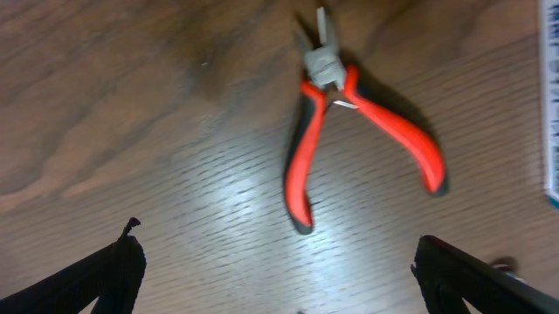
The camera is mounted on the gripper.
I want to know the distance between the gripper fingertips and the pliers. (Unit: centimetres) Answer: around 7.7 cm
